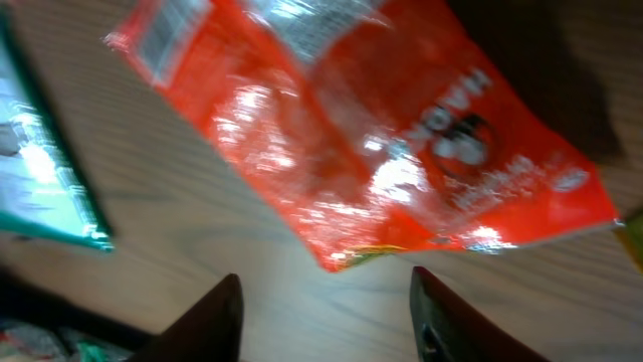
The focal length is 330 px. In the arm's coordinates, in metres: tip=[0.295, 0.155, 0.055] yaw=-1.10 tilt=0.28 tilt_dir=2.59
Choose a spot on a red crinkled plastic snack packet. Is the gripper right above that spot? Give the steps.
Red crinkled plastic snack packet: at (345, 96)
Where the gripper would land: (339, 228)
Offset right in the picture ≈ -0.001 m
Offset up in the picture ≈ 0.050 m
Picture right, in the arm's axes = (cos(yaw), sin(yaw)) = (cos(-1.10), sin(-1.10)) = (0.454, -0.891)
Picture up, in the arm's axes = (-sin(yaw), cos(yaw)) = (0.891, 0.454)
Move = offset right × picture right + offset up × picture up = -0.001 × (0.454, -0.891) + 0.050 × (0.891, 0.454) = (0.044, 0.024) m
Goal = tip + move = (0.295, 0.155) + (0.044, 0.024) = (0.339, 0.179) m
Distance to move = √(0.044² + 0.024²) = 0.050 m
Lined up (within 0.02 m)? 0.050 ≥ 0.02, so no
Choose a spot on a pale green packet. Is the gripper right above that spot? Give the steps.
Pale green packet: at (50, 210)
Where the gripper would land: (339, 228)
Offset right in the picture ≈ -0.194 m
Offset up in the picture ≈ -0.051 m (as if seen from straight overhead; perspective puts the point's pixel above the landing spot)
Picture right, in the arm's axes = (cos(yaw), sin(yaw)) = (cos(-1.10), sin(-1.10)) = (0.454, -0.891)
Picture up, in the arm's axes = (-sin(yaw), cos(yaw)) = (0.891, 0.454)
Move = offset right × picture right + offset up × picture up = -0.194 × (0.454, -0.891) + (-0.051) × (0.891, 0.454) = (-0.134, 0.150) m
Goal = tip + move = (0.295, 0.155) + (-0.134, 0.150) = (0.161, 0.305) m
Distance to move = √((-0.134)² + 0.150²) = 0.201 m
Lined up (within 0.02 m)? 0.201 ≥ 0.02, so no
